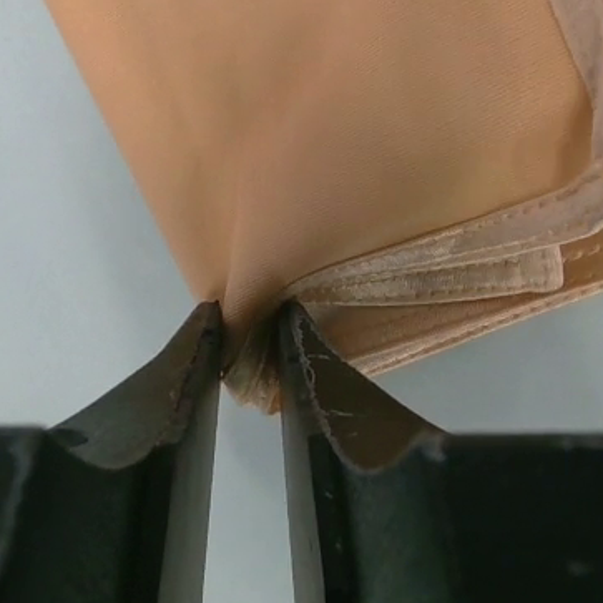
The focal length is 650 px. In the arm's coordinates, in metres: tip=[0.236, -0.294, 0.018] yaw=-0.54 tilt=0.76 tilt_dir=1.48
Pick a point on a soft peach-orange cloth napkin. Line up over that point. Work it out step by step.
Soft peach-orange cloth napkin: at (349, 87)
Where the gripper would land: (249, 307)
Gap right in the picture: about 0.027 m
Gap up in the picture: about 0.050 m
Picture right, in the arm's axes = (cos(yaw), sin(yaw)) = (cos(-0.54), sin(-0.54)) = (0.858, -0.514)
Picture up, in the arm's axes = (-sin(yaw), cos(yaw)) = (0.514, 0.858)
Move = gap right * picture right + gap up * picture up = 0.027 * (0.858, -0.514) + 0.050 * (0.514, 0.858) = (0.049, 0.029) m
Goal = tip + move = (0.236, -0.294) + (0.049, 0.029) = (0.285, -0.265) m
Length of the move = sqrt(0.049^2 + 0.029^2) = 0.057 m
Lined up before the move (within 0.02 m)? 0.057 >= 0.02, so no
